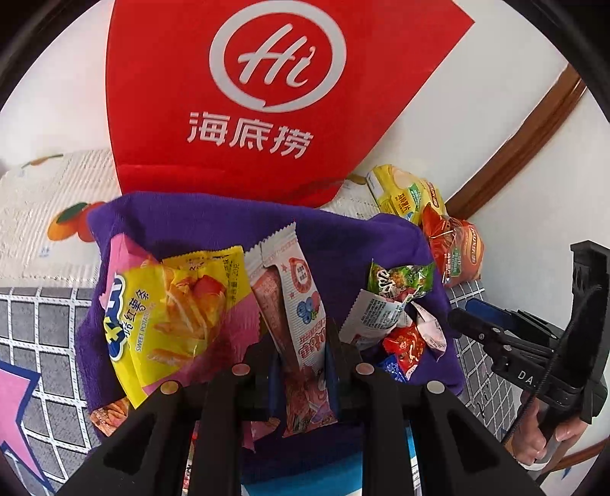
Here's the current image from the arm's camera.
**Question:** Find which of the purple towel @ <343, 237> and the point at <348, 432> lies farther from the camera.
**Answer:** The purple towel @ <343, 237> is further away.

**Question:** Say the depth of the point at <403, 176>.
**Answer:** Close to 31.0 cm.

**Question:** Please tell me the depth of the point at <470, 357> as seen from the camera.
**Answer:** Estimated at 26.7 cm.

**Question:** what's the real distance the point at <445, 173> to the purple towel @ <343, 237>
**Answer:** Just about 38.5 cm.

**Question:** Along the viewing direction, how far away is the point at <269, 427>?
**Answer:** I'd estimate 12.5 cm.

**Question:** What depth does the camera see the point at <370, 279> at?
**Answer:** 23.3 cm, roughly.

